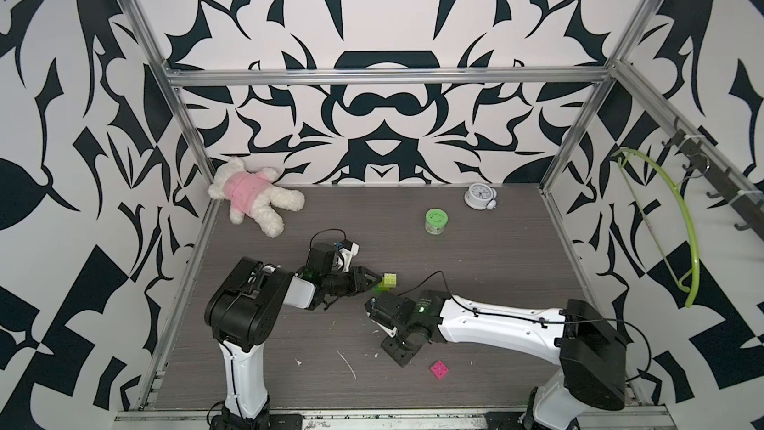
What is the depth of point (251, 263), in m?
0.58
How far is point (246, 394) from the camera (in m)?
0.60
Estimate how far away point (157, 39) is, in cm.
88.5
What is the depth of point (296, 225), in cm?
111.7
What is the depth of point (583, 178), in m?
1.08
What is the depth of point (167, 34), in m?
0.88
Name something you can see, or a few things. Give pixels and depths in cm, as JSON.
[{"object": "white plush toy pink shirt", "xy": [248, 192], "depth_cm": 108.0}, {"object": "small white alarm clock", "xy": [481, 196], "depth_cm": 115.6}, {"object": "pink lego brick", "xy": [439, 370], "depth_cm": 82.1}, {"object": "green lidded jar", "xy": [436, 218], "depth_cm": 108.0}, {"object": "black hook rack", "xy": [691, 146], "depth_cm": 69.5}]
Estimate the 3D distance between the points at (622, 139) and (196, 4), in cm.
112.2
